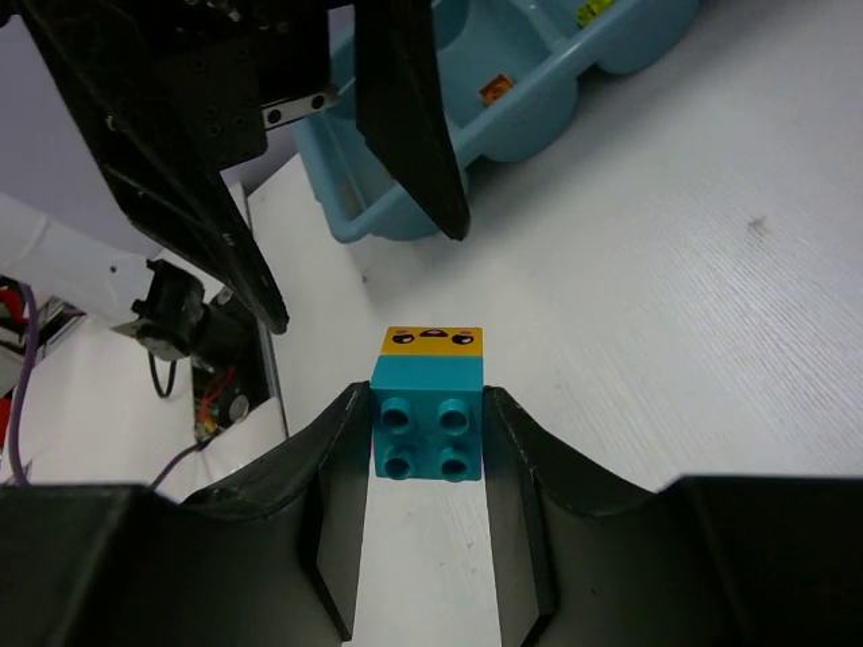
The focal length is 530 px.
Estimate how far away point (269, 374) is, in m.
0.578
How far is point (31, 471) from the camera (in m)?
0.803
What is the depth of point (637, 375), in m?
0.370
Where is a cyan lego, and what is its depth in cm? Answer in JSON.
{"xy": [426, 396], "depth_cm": 14.2}
